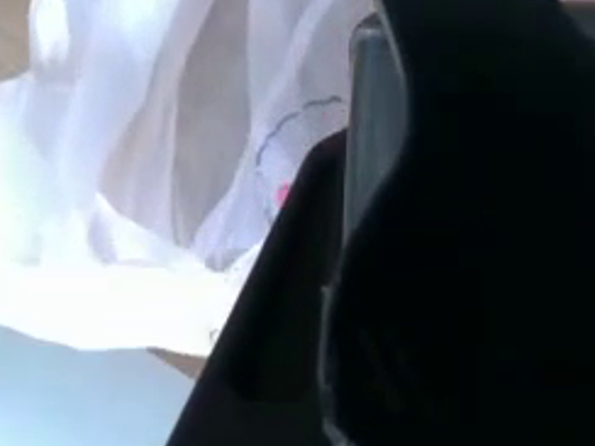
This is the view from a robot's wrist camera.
Between pixel (6, 140) and pixel (47, 430), the one closer to the camera is pixel (6, 140).
From the viewpoint of this photo, pixel (10, 242) is 371 mm away.
Pixel (135, 113) and pixel (3, 191) are 68 mm apart.
The distance of pixel (6, 140) from pixel (47, 430) is about 1138 mm.
Pixel (3, 191) sits 380 mm from the camera.
